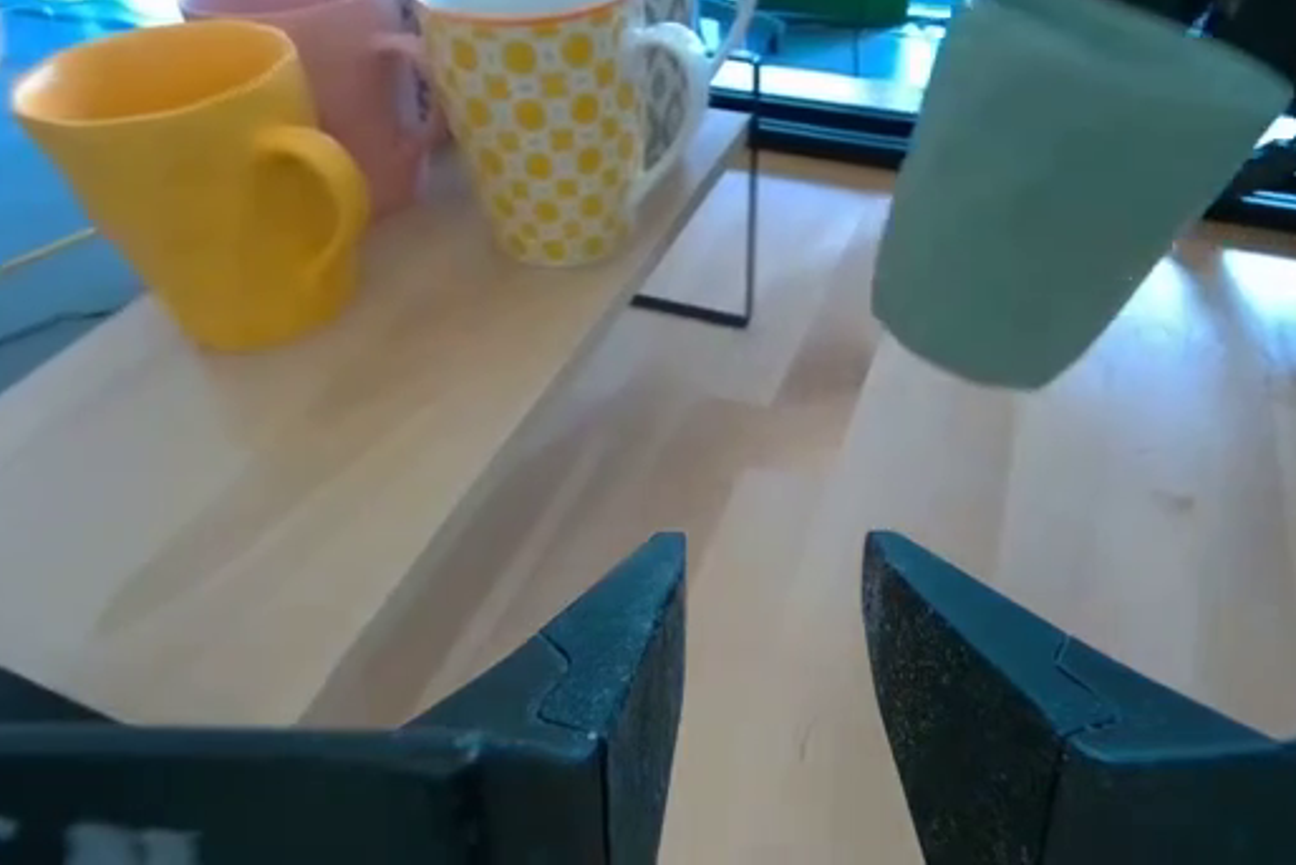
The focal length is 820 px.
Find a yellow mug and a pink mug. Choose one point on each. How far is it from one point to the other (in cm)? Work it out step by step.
Yellow mug: at (124, 129), depth ≈ 25.0 cm
Pink mug: at (344, 23), depth ≈ 32.7 cm
Difference across the image ≈ 7.8 cm
Depth difference = 32.7 − 25.0 = 7.7 cm
Straight-line distance = √(difference across the image² + depth difference²) = √(7.8² + 7.7²) = 11.0 cm
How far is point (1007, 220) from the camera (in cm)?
22.3
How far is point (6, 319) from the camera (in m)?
1.997
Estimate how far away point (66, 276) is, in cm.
212.2
